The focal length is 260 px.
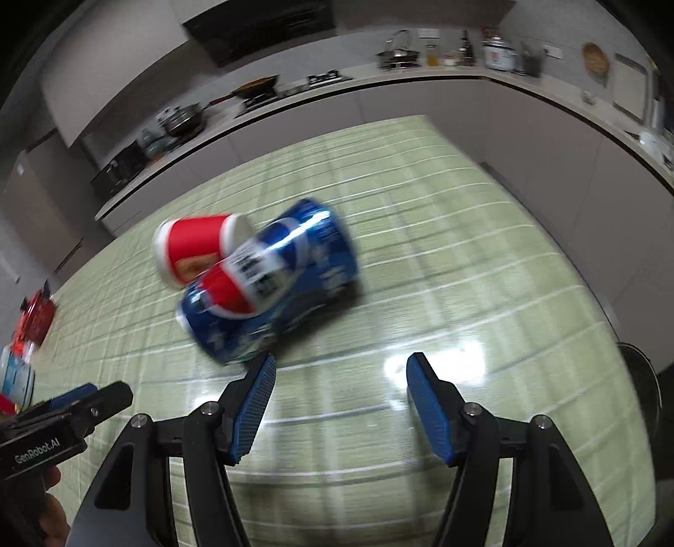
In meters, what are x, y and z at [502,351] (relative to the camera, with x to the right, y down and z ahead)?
(0.095, 0.035, 0.123)

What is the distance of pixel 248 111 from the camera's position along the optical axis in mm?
1182

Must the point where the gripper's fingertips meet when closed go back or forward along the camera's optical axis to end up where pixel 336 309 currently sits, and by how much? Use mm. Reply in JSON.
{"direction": "forward", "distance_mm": 42}

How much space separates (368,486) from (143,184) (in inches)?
78.35

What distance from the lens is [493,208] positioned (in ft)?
0.616

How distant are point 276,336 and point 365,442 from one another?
79 millimetres

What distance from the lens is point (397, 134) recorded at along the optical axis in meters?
0.317

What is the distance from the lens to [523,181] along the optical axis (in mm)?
1185

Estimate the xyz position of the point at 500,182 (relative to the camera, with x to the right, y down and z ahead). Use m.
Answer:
(1.166, -0.766, 1.458)

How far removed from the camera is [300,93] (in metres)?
1.122

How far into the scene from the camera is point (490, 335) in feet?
0.430

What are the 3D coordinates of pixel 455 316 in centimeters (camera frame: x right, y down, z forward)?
(7.2, 1.6, 14.5)

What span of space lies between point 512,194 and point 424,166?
1650 millimetres

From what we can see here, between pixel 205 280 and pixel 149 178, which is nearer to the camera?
pixel 205 280

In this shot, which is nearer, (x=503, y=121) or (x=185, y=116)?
(x=503, y=121)

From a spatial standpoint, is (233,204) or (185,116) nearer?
(233,204)

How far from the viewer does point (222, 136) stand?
3.989 feet

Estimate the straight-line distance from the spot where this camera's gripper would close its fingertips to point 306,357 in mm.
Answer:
34

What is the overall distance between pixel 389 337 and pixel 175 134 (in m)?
1.968

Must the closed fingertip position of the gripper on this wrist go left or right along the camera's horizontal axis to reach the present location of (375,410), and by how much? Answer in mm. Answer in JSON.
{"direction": "right", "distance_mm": 19}

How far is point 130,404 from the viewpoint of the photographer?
115 mm

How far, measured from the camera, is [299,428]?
12.9cm

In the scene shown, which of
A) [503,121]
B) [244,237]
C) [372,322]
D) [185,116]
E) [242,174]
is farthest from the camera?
[185,116]

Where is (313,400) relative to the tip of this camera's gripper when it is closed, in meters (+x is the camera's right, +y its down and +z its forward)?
(-0.014, 0.027, 0.009)

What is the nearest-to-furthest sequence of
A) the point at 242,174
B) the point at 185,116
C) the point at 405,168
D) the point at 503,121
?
the point at 405,168 → the point at 242,174 → the point at 503,121 → the point at 185,116

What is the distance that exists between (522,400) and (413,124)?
0.394m

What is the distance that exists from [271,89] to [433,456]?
186.6 cm
